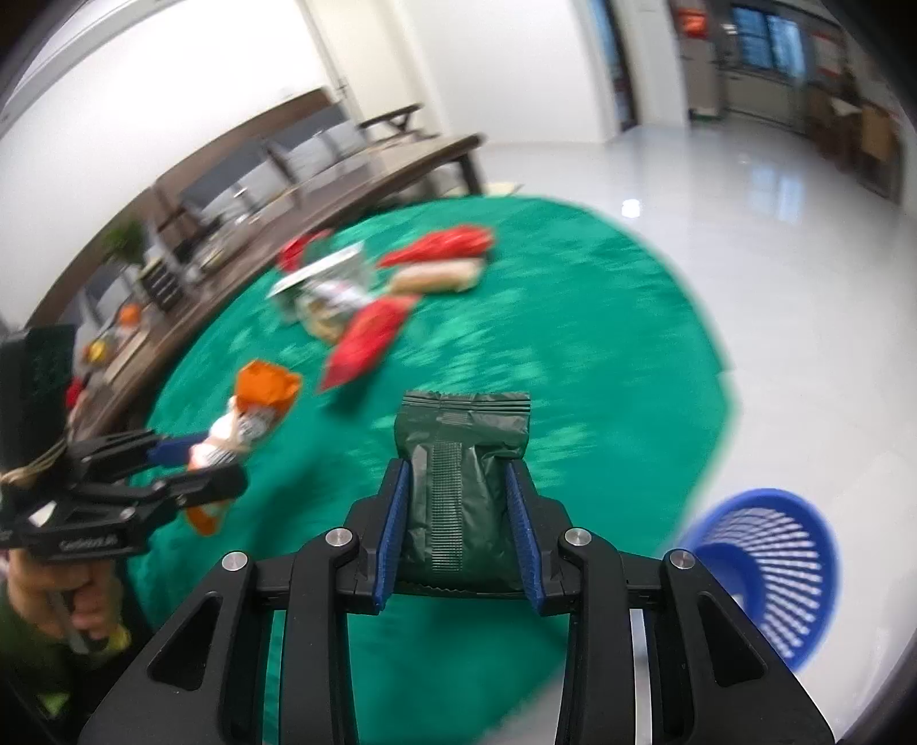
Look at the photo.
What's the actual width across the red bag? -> I'd put it at 1.4 in.
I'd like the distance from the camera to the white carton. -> Close to 13.7 in.
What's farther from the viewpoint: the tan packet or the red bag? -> The tan packet is farther.
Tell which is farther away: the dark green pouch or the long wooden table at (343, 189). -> That would be the long wooden table.
